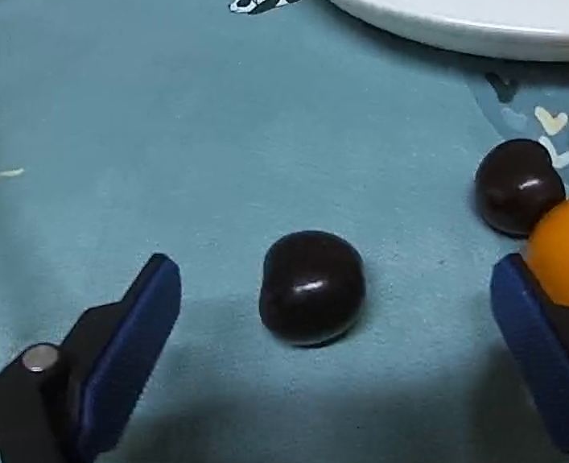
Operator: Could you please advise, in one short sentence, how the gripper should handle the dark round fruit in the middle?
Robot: Close the fingers gently around its sides so it isn't squashed and doesn't roll away.
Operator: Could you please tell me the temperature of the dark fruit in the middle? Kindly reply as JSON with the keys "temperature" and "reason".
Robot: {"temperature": null, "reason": "I can't tell the temperature from a photo."}
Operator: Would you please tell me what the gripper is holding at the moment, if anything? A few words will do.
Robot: Nothing; the jaws are open.
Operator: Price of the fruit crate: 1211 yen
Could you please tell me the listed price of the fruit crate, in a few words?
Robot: 1211 yen
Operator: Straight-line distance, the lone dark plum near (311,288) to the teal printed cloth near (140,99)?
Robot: 13.6cm
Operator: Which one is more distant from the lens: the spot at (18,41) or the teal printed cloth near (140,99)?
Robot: the spot at (18,41)
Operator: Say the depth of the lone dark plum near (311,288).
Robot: 12.7cm
